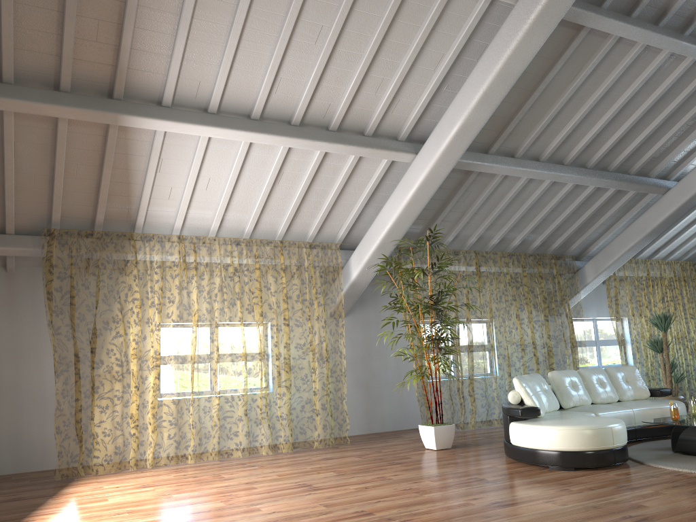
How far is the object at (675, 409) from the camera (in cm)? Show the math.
Edge pixels: (672, 400), (676, 422)
Physical span: about 20.6 cm
Apparent span = sqrt((676 - 672)^2 + (422 - 400)^2) = 22 px
Focal length: about 600 px
Distance from the camera = focal length * physical span / apparent span = 600 * 20.6 / 22 = 561.8 cm
